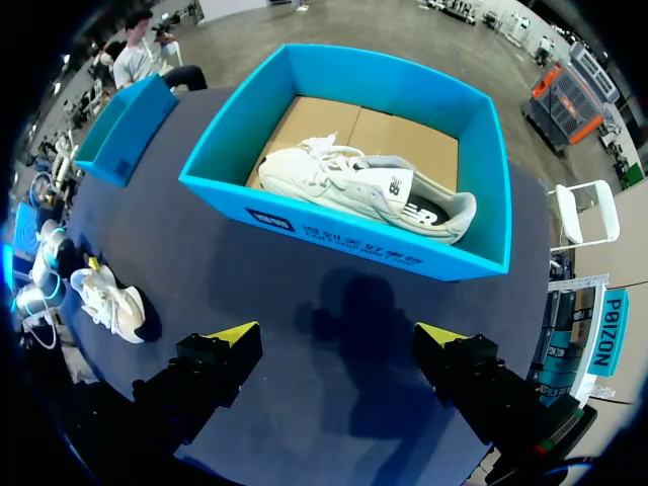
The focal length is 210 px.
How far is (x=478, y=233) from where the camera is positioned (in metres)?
0.239

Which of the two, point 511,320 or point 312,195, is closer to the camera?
point 312,195

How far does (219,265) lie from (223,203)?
0.124 m

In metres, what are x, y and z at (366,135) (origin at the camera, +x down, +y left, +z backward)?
(-0.206, -0.050, -0.345)

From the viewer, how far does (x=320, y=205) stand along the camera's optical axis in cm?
24.6

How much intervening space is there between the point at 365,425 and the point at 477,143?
50.4cm

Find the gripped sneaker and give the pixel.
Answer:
(106, 298)

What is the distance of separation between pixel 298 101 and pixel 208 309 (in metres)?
0.427

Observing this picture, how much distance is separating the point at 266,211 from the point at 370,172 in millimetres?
120

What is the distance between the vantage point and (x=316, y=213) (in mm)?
177

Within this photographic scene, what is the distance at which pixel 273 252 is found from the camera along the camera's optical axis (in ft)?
1.014

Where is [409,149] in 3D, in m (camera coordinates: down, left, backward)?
(-0.181, -0.130, -0.342)

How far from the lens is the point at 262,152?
337 mm

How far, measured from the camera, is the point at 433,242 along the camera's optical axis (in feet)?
0.566

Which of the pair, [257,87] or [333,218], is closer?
[333,218]

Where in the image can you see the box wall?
(334,238)

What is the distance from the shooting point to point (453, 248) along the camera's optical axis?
173 mm

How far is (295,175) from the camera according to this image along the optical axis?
0.252 m

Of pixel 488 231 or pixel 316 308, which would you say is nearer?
pixel 488 231
